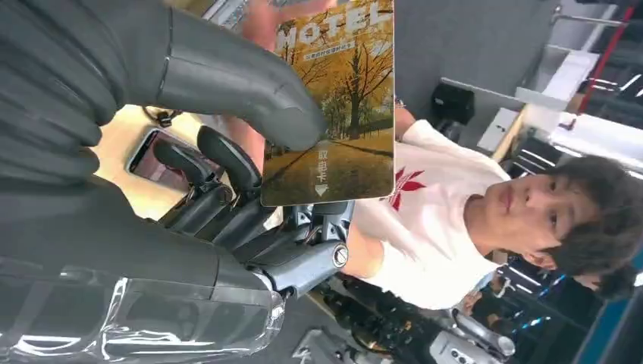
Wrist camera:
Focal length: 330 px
Q: distance between point x=195, y=120 and point x=498, y=145?
A. 1.3 metres
B. 2.7 metres
B

Q: distance between point x=124, y=123 and point x=450, y=98?
A. 5.5 metres
B. 3.0 metres
B

Q: distance between point x=463, y=104 and point x=132, y=120?
A. 6.9 metres
B. 2.9 metres
C. 1.9 metres
D. 4.5 metres
B

Camera distance of point x=450, y=98?
A. 3.0 metres
B. 0.6 metres
C. 1.7 metres
D. 1.0 metres
A

For point x=498, y=145 and point x=415, y=333, whose distance to the camera is larger?
A. point x=415, y=333
B. point x=498, y=145
B

